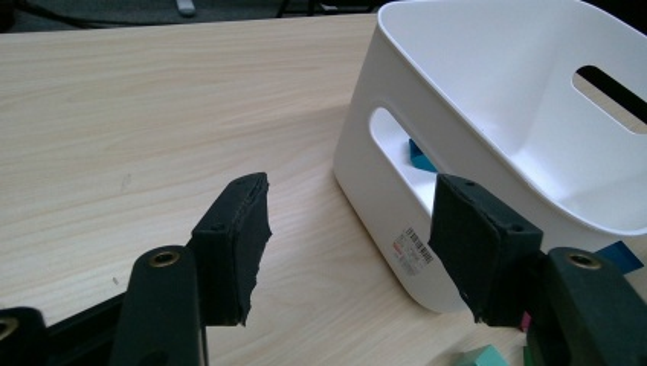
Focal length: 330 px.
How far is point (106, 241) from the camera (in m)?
0.229
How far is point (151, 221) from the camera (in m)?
0.245
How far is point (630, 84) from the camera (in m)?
0.290
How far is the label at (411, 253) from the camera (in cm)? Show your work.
True size ≈ 2.5 cm
Edges: (399, 238), (423, 268)
Size in the image = √((423 − 399)² + (268 − 238)²) = 38 px
Distance = focal length × true size ÷ size in the image = 330 × 2.5 ÷ 38 = 21.7 cm
